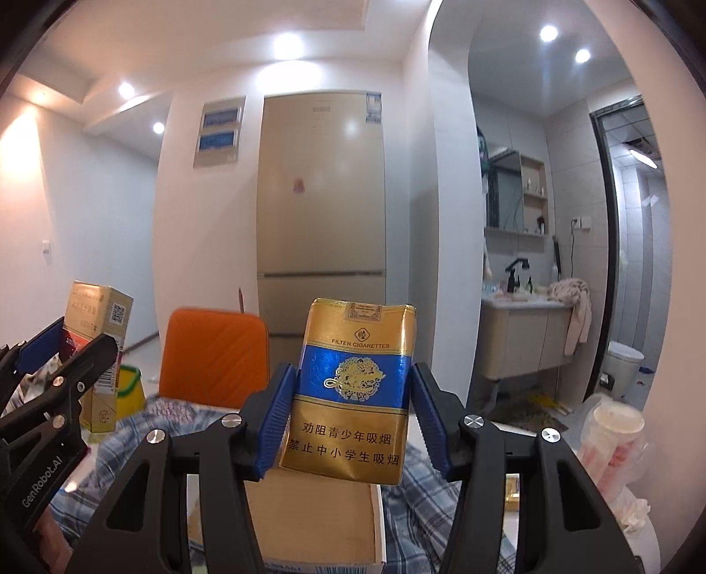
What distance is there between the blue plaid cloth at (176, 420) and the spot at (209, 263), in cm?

about 129.0 centimeters

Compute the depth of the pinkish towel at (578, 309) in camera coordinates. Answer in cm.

about 120.9 centimeters

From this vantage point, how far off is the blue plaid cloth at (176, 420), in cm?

about 39.3 centimeters

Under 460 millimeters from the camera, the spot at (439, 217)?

nope

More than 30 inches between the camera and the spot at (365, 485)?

nope

